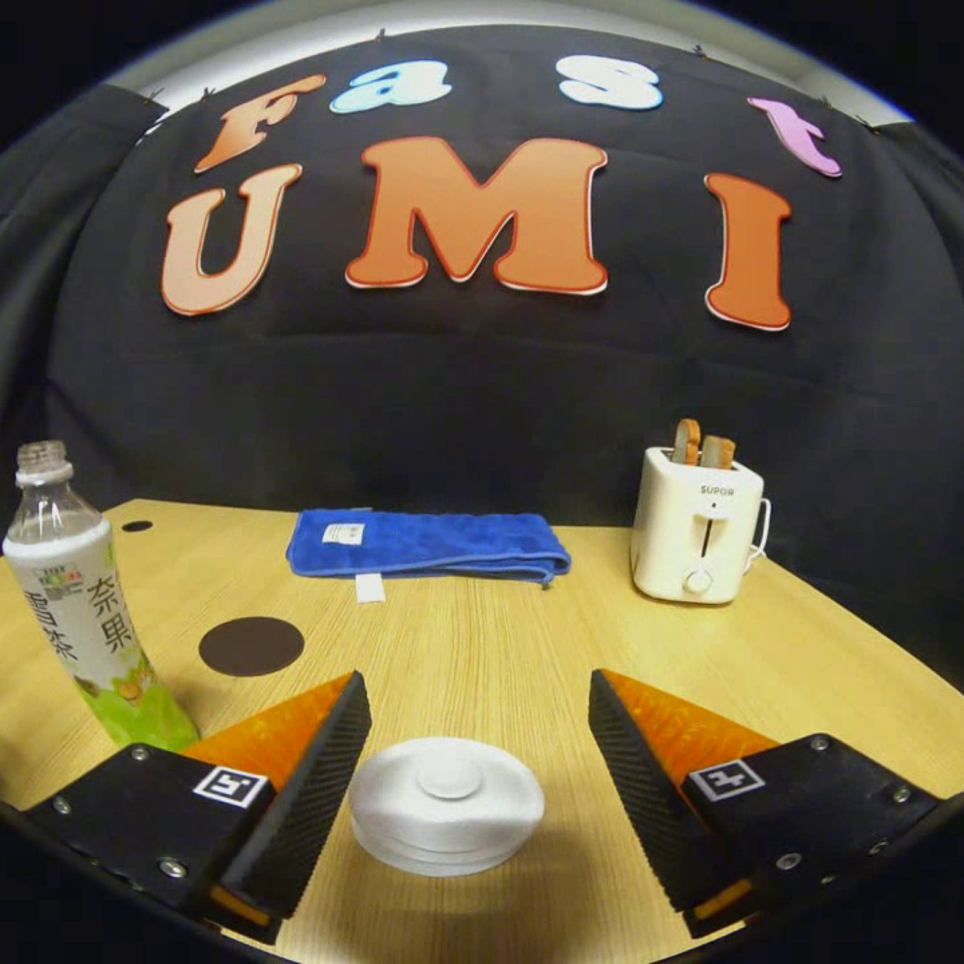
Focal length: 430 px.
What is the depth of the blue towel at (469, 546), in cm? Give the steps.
Physical size: about 36.3 cm
Opposite edges: (291, 540), (565, 550)
Apparent size = sqrt((565 - 291)^2 + (550 - 540)^2) = 274 px
Distance = focal length * physical size / apparent size = 430 * 36.3 / 274 = 57.0 cm
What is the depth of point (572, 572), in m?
0.53
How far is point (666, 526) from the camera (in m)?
0.43
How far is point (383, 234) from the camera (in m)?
0.52
